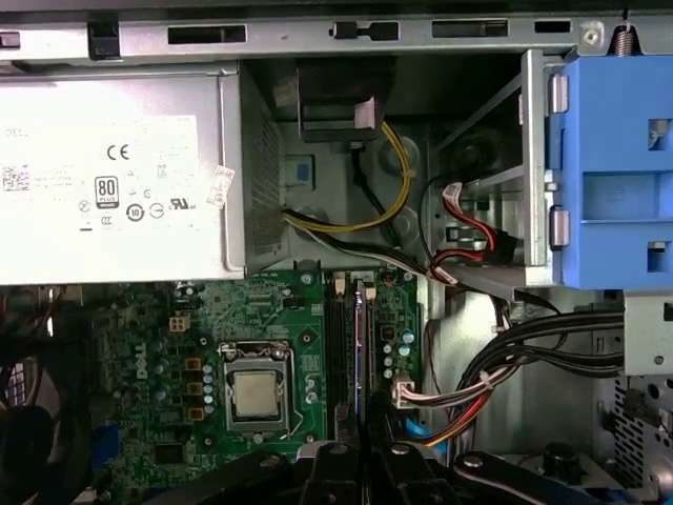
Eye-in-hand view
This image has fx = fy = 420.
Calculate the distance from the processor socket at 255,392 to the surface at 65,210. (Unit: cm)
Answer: about 19 cm
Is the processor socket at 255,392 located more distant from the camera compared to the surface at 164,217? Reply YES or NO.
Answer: YES
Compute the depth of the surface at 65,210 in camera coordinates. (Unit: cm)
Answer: about 16 cm
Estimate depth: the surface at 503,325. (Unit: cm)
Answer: about 26 cm
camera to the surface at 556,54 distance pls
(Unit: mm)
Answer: about 150 mm
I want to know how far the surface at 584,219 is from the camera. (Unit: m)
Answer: about 0.15 m
